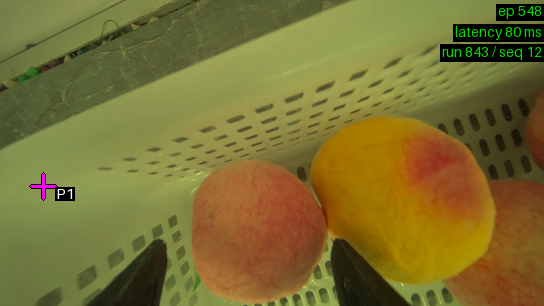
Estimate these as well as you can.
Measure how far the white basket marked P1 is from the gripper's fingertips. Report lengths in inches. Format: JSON {"estimate_in": 3.3}
